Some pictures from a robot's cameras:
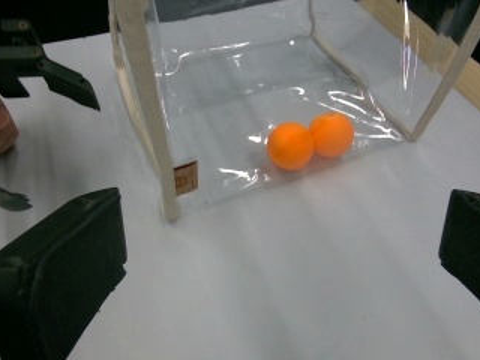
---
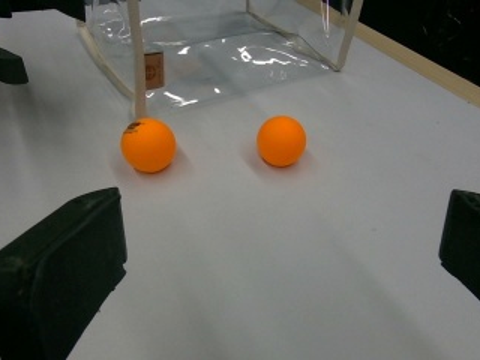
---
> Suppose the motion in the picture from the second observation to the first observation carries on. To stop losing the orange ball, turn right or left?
Right.
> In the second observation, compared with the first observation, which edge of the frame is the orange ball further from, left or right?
Right.
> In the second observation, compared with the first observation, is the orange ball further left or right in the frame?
Left.
